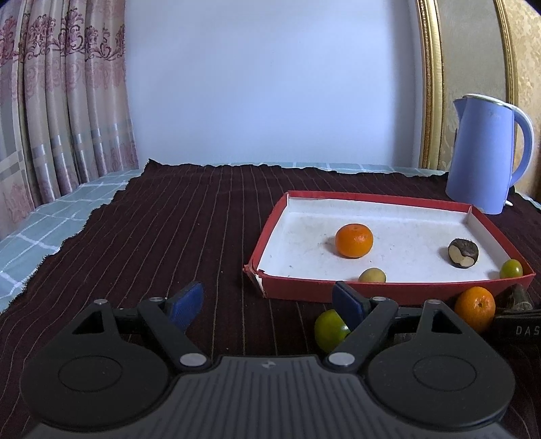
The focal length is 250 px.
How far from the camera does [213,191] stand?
491 millimetres

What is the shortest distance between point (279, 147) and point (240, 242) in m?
0.688

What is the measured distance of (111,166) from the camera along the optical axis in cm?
100.6

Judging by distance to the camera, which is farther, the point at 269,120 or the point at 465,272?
the point at 269,120

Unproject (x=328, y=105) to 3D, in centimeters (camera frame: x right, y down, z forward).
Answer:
(21.3, -42.3, 80.9)

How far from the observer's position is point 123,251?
305 mm

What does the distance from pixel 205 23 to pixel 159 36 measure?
22.7cm

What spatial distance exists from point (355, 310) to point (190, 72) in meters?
1.060

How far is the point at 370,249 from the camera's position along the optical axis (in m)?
0.272

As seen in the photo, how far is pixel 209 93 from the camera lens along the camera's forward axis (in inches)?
34.87

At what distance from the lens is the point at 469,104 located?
1.100ft

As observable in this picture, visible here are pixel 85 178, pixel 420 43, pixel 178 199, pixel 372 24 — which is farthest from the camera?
pixel 85 178

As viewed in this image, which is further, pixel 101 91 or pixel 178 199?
pixel 101 91

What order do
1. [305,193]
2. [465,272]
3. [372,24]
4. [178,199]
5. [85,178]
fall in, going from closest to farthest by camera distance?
[465,272] < [305,193] < [178,199] < [372,24] < [85,178]

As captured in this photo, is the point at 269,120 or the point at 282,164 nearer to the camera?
the point at 282,164

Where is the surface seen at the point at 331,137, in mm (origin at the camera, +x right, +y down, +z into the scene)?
(229, -315, 860)

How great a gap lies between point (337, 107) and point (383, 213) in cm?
60.6

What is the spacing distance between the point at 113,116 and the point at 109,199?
742mm

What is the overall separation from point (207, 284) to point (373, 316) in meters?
0.197

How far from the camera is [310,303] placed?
22.0 cm

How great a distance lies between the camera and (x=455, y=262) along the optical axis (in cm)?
23.8

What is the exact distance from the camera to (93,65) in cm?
72.8

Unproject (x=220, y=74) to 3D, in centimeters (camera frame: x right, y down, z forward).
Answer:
(-18.4, -57.9, 84.1)
